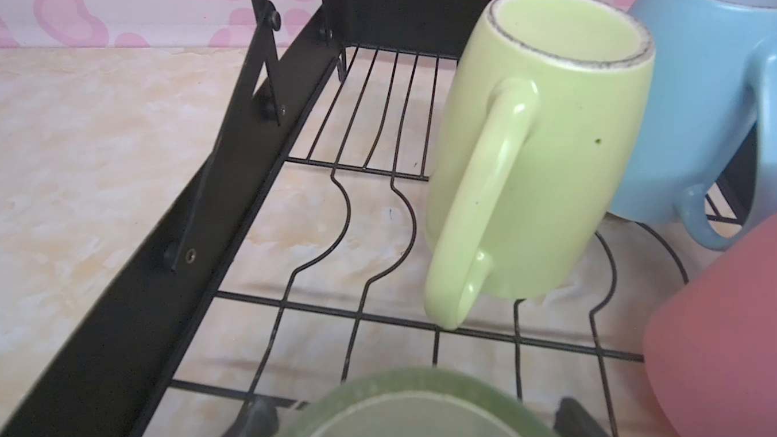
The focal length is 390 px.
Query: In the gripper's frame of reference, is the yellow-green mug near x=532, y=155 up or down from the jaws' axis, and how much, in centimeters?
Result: up: 4.3
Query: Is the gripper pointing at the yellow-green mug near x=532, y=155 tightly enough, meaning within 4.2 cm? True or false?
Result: False
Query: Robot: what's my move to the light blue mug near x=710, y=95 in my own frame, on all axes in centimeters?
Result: right: 12.9, up: 5.1, forward: 10.6
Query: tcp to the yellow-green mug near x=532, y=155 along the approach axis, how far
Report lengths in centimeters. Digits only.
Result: 5.8
